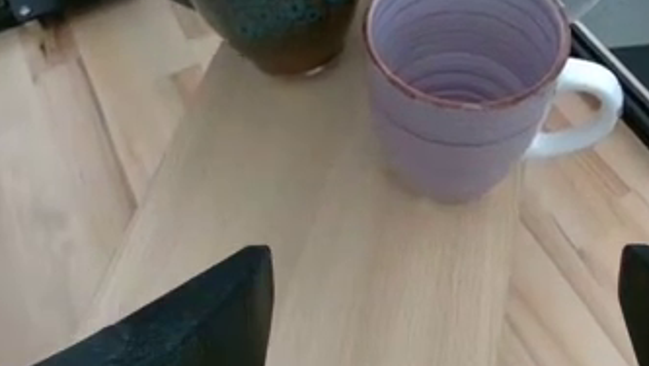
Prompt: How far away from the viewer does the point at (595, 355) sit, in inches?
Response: 16.8 in

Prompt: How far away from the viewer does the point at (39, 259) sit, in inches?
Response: 20.0 in

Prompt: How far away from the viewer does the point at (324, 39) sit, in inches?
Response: 13.7 in

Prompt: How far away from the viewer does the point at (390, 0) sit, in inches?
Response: 10.9 in

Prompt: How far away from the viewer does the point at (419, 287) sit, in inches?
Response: 12.2 in

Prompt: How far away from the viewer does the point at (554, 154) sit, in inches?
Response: 12.0 in

